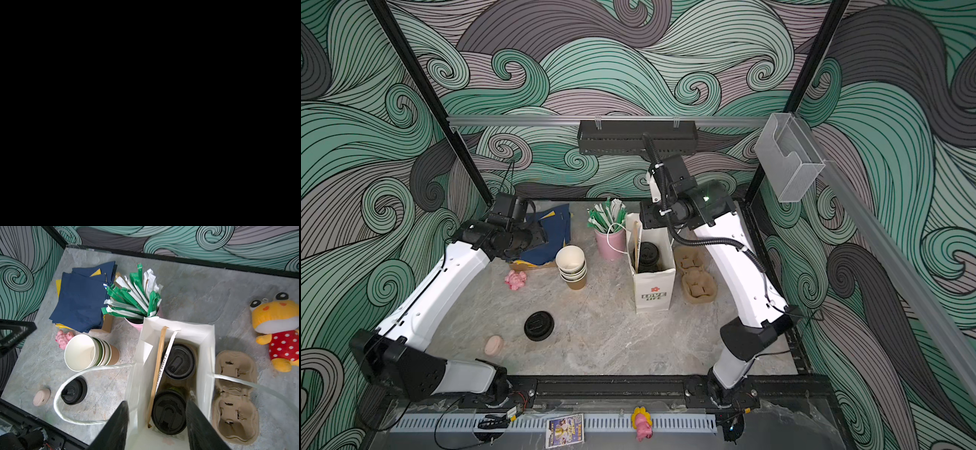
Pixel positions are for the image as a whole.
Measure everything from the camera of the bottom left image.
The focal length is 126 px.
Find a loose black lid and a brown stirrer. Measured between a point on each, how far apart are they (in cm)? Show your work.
Loose black lid: at (74, 390), depth ~ 45.2 cm
Brown stirrer: at (158, 365), depth ~ 25.4 cm
Gap across the image ~ 32.6 cm
Depth gap = 45.2 - 25.4 = 19.8 cm
Distance = sqrt(gap across the image**2 + depth gap**2) = sqrt(32.6**2 + 19.8**2) = 38.1 cm
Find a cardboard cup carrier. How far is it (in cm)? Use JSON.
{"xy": [234, 400], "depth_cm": 34.9}
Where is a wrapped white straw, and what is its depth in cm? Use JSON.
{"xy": [170, 346], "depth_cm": 24.9}
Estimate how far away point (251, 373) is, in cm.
34.1
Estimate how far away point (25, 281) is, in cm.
56.5
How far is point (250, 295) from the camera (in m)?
0.442
